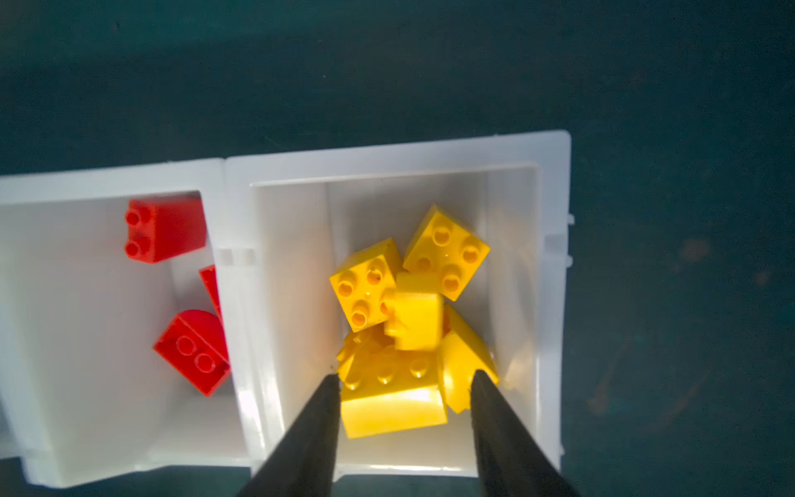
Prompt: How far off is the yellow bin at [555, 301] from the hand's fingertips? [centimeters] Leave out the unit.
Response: 6.5

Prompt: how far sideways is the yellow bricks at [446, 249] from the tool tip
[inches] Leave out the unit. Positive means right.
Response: +1.0

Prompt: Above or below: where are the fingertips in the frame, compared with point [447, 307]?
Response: below

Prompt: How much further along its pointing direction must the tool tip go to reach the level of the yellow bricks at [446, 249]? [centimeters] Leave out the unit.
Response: 5.7

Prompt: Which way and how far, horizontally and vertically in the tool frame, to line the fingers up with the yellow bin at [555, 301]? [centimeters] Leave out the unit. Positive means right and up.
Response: [+5.9, +2.1]

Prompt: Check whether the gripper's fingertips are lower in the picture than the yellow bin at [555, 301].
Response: yes

